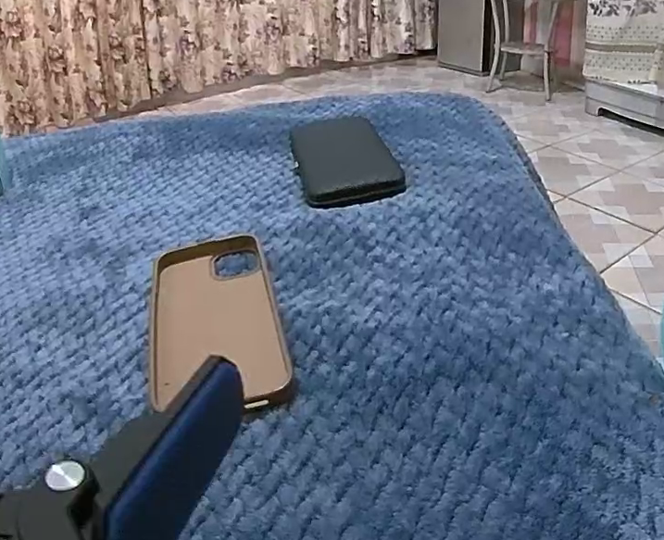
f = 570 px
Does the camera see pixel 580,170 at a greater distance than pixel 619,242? Yes.
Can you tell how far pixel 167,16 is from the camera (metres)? Somewhere near 2.39 m.
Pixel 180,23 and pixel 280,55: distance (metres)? Roughly 0.57 m.
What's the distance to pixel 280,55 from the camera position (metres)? It's about 2.78 m away.
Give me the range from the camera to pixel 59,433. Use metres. Roughly 0.26 m from the viewpoint.
